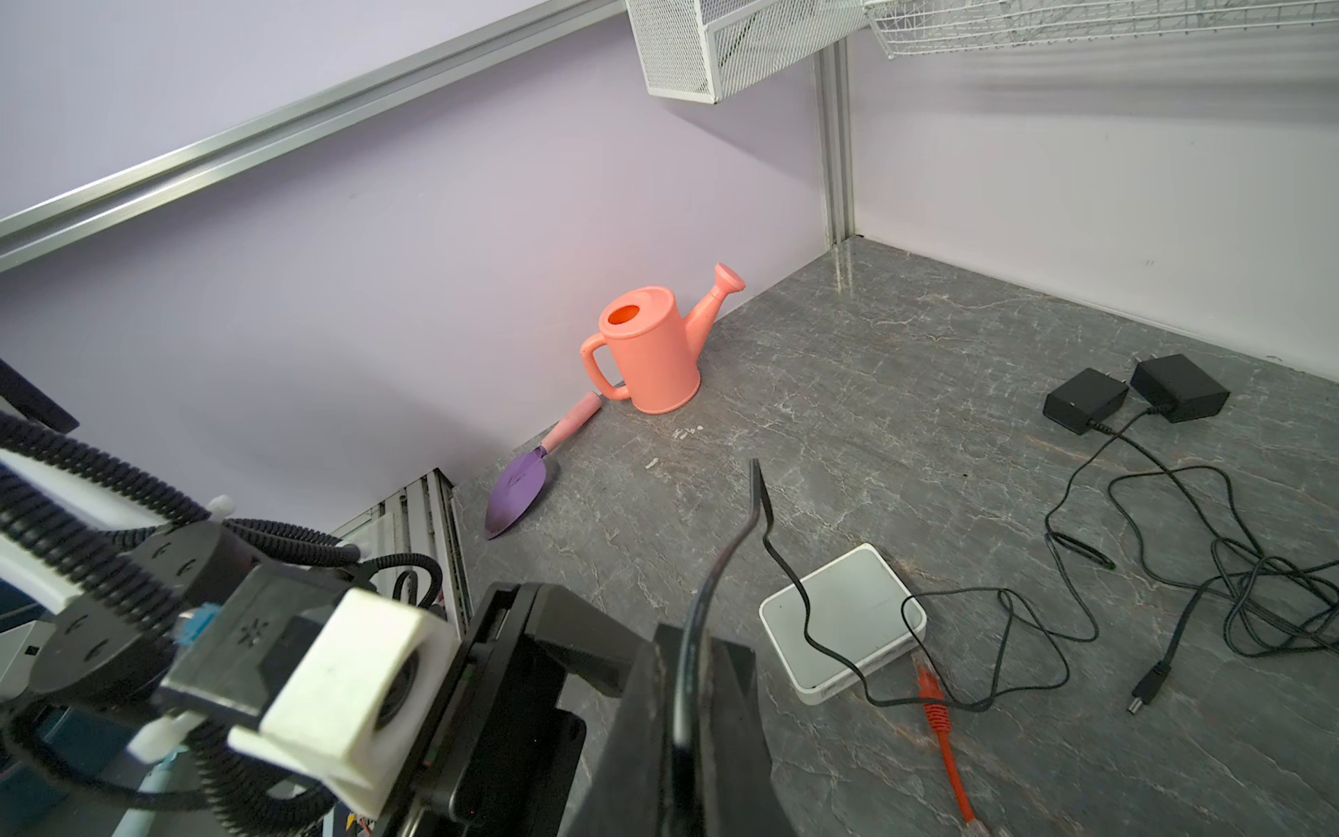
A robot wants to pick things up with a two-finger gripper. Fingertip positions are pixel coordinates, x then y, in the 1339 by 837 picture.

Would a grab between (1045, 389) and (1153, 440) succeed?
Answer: Yes

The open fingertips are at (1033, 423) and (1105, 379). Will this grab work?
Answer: Yes

